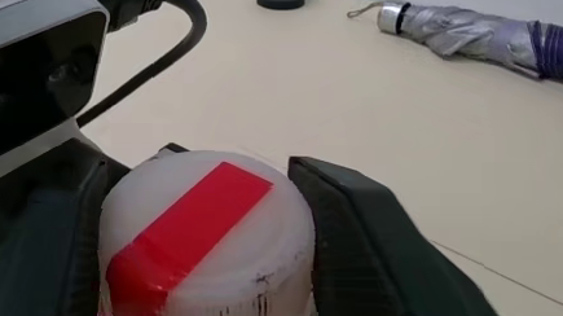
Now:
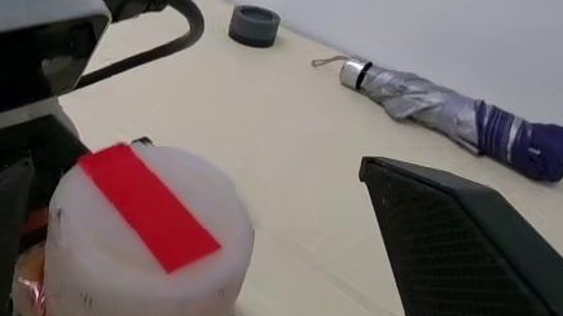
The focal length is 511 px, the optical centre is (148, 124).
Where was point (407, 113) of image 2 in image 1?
[453, 49]
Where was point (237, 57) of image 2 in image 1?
[269, 25]
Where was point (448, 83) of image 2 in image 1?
[494, 9]
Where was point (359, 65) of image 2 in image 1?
[396, 8]
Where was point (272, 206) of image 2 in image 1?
hidden
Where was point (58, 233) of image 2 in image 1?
moved
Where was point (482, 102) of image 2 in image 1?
[536, 23]
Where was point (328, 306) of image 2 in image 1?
hidden
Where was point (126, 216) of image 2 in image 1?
moved
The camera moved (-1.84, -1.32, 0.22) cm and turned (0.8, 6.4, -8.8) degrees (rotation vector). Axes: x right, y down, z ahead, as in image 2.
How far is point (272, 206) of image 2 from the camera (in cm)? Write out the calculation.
In image 1: hidden, so can't triangulate
Depth by eye: about 40.1 cm
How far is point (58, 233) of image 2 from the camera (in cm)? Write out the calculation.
In image 1: it moved, so can't triangulate
Depth by eye: about 10.0 cm
